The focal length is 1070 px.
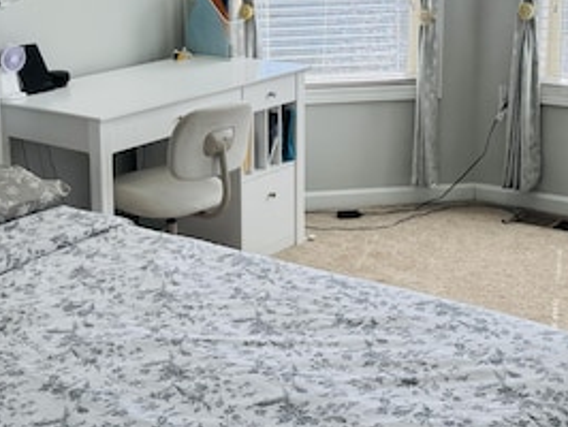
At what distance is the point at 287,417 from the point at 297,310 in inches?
20.3

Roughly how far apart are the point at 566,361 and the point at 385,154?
9.23 feet

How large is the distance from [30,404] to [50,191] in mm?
1251

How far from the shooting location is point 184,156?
351 centimetres

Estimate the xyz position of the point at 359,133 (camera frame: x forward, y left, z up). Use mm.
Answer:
(4952, -348, 372)

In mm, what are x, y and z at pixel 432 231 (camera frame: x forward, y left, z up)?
(4670, -633, -73)

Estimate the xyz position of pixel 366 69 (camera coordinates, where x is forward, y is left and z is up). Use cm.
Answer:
(491, -38, 66)

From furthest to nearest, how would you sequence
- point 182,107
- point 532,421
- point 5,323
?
point 182,107
point 5,323
point 532,421

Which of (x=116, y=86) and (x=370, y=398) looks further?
(x=116, y=86)

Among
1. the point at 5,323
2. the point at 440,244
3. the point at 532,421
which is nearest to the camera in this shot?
the point at 532,421

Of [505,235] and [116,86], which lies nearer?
[116,86]

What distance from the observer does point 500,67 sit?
4936 mm

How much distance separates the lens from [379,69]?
4923mm

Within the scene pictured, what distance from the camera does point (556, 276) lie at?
4.15m

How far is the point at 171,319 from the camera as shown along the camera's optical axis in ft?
8.08

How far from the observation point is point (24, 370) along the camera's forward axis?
2.20m

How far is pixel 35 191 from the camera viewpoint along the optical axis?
318 centimetres

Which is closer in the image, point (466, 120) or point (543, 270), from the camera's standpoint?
point (543, 270)

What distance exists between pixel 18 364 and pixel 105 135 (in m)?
1.32

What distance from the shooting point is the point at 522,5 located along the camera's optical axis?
4.69 meters

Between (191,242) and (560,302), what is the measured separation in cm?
154

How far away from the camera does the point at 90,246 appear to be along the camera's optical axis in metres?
2.94

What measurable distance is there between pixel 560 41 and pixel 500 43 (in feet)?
0.88
